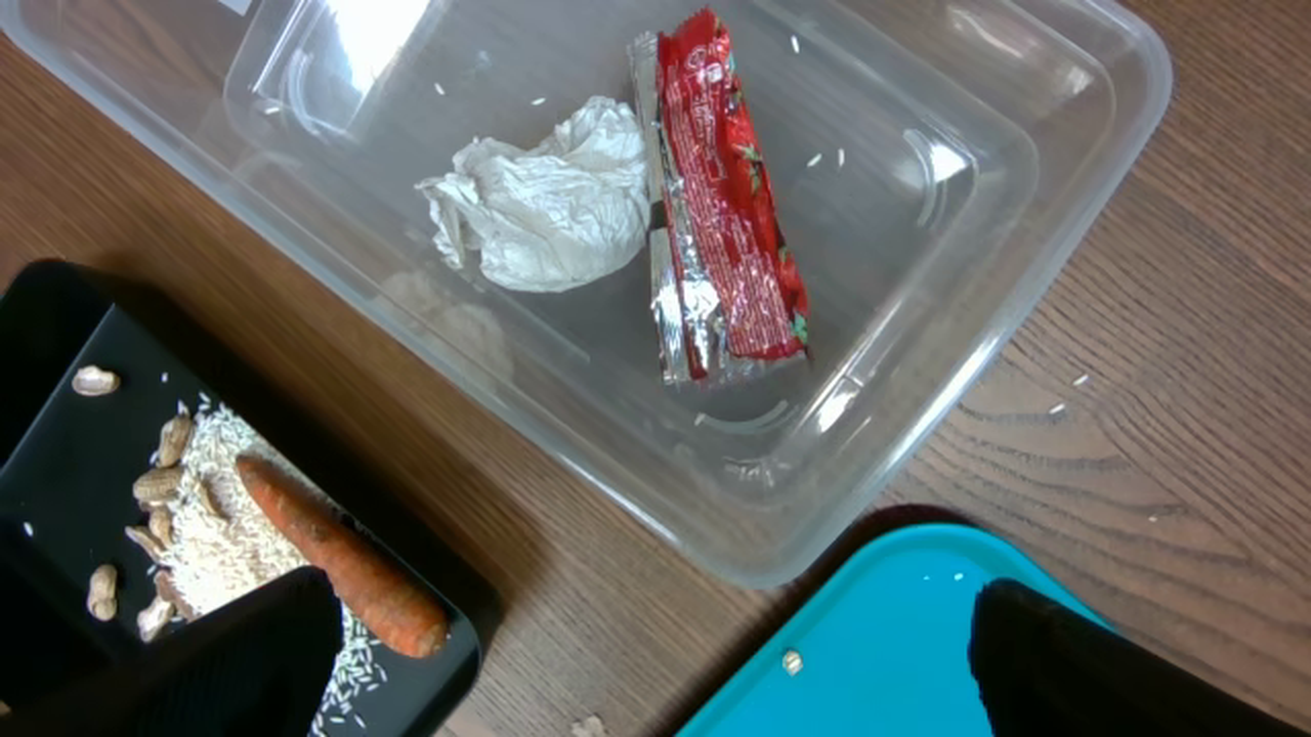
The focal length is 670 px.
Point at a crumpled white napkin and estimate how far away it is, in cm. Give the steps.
Position in the image: (537, 197)
Edges: (434, 244), (645, 171)
Size in pixels = √((645 - 434)² + (244 - 171)²) = 223 px
Real size ≈ 8.7 cm
Distance from the camera = focal length · real size / size in pixels = 670 · 8.7 / 223 = 26.1 cm
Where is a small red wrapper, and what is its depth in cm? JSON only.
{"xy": [720, 205], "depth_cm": 23.8}
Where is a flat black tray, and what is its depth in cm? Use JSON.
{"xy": [72, 400], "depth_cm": 33.1}
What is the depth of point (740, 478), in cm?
29.2
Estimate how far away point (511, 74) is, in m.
0.297
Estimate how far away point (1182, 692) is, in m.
0.062
